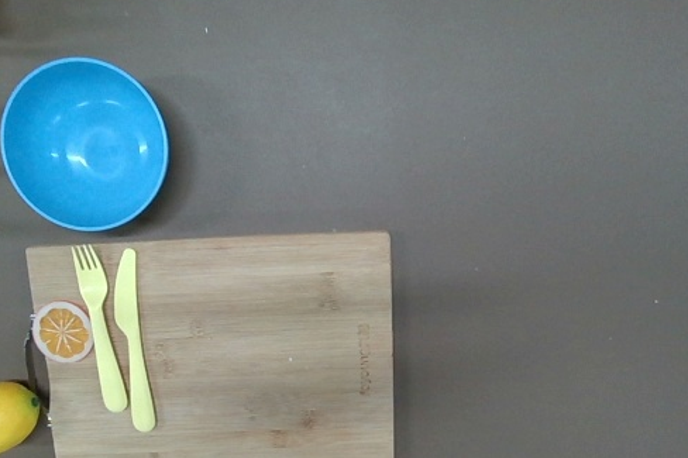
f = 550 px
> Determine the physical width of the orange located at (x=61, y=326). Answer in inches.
About 2.1 in across.
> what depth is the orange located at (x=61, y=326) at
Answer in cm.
Around 49.8 cm.
